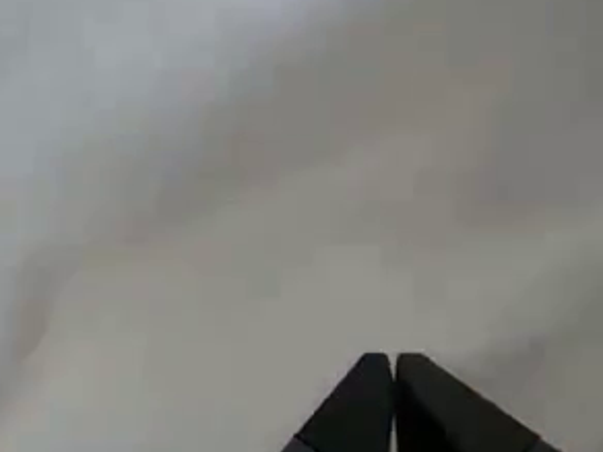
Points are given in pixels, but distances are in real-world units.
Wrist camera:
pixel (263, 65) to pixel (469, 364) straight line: 104 millimeters
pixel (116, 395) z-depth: 195 millimeters
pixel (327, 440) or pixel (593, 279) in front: pixel (327, 440)
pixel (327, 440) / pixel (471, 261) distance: 90 millimeters
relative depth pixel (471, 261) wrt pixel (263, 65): -45 millimeters
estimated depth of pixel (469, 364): 150 millimeters
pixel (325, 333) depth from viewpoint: 168 millimeters
